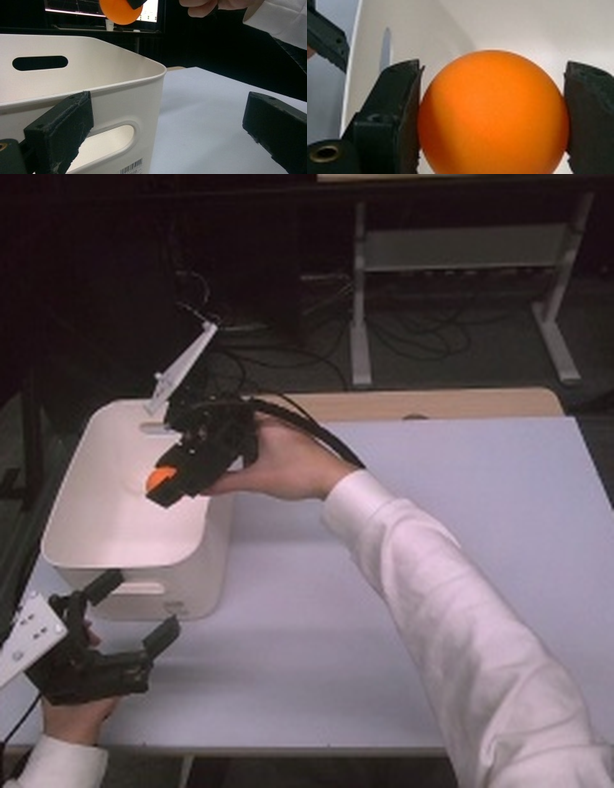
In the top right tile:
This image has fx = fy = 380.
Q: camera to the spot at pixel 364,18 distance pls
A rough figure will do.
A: 0.20 metres
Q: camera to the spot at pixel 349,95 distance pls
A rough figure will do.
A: 0.17 metres
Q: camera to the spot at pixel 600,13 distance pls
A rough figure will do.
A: 0.30 metres
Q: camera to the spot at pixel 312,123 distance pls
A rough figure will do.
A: 0.33 metres
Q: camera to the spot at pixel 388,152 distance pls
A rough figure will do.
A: 0.07 metres
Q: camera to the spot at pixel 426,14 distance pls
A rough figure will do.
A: 0.28 metres
